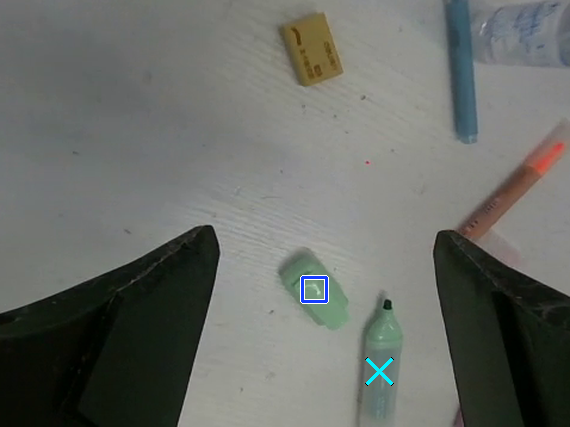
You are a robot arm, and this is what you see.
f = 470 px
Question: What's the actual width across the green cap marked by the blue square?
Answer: The width of the green cap marked by the blue square is 0.025 m.

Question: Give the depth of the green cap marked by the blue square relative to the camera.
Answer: From the look of it, the green cap marked by the blue square is 0.269 m from the camera.

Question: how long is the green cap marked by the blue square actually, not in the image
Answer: In real life, the green cap marked by the blue square is about 0.051 m long.

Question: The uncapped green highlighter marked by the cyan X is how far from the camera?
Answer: The camera is separated from the uncapped green highlighter marked by the cyan X by 0.301 m.

